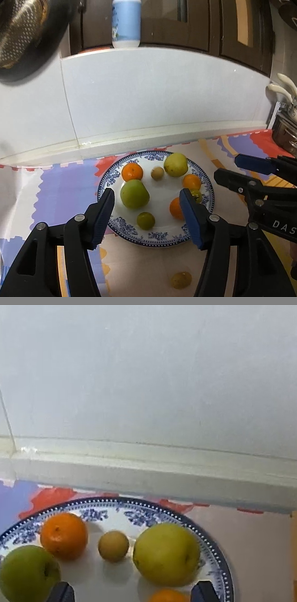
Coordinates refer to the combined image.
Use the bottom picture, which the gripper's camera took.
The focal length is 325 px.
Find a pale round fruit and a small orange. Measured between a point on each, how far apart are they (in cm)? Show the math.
Pale round fruit: at (114, 546), depth ≈ 26.0 cm
Small orange: at (64, 535), depth ≈ 25.8 cm
Difference in the image plane ≈ 4.1 cm
Depth difference = 26.0 - 25.8 = 0.2 cm
Distance = sqrt(difference in the image plane^2 + depth difference^2) = sqrt(4.1^2 + 0.2^2) = 4.1 cm
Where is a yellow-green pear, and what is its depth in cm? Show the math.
Position in the image: (167, 555)
Edge pixels: (133, 551), (201, 558)
Apparent size = sqrt((201 - 133)^2 + (558 - 551)^2) = 68 px
Actual size ≈ 5.0 cm
Distance = focal length * actual size / apparent size = 325 * 5.0 / 68 = 23.9 cm
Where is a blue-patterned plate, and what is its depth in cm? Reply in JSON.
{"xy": [214, 561], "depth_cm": 24.8}
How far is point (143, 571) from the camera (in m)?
0.234
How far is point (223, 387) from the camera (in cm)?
24.9
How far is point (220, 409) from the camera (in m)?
0.262
